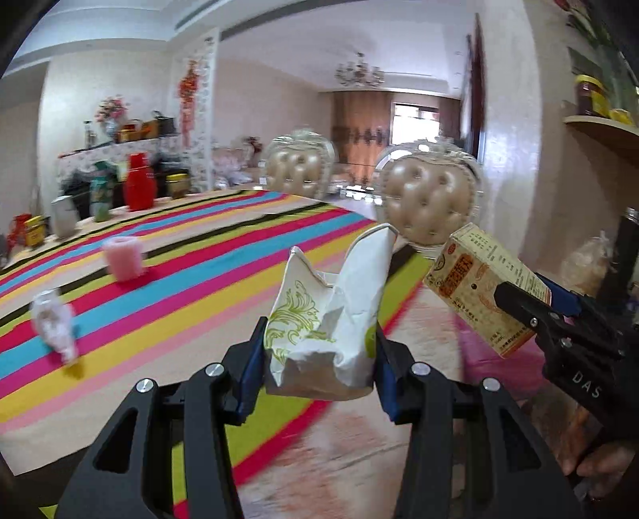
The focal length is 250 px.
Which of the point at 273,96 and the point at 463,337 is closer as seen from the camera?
the point at 463,337

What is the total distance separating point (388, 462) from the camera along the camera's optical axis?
0.133 m

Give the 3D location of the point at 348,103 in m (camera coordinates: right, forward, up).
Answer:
(0.679, 4.859, 3.724)

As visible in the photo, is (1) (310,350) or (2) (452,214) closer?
(1) (310,350)

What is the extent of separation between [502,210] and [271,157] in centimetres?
132.8

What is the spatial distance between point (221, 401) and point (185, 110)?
3.108 m

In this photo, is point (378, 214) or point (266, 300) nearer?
point (266, 300)

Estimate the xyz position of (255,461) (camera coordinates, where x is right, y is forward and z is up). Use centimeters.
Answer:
(-4.6, 13.1, -14.3)

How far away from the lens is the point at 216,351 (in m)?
0.231

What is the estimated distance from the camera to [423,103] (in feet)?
13.430

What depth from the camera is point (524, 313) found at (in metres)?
0.107

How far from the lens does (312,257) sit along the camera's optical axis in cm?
45.5

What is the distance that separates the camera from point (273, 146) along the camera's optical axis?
146.5 centimetres

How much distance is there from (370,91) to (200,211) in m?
5.510

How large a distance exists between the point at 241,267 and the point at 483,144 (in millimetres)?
1547

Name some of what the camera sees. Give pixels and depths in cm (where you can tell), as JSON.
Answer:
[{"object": "red jug", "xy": [138, 188], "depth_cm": 74.7}, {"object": "pink foam net", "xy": [122, 258]}, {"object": "white crumpled bag", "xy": [54, 323]}, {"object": "striped table", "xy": [168, 280], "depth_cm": 35.1}]

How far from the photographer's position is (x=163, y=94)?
2.086 metres

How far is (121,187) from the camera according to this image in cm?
175.2
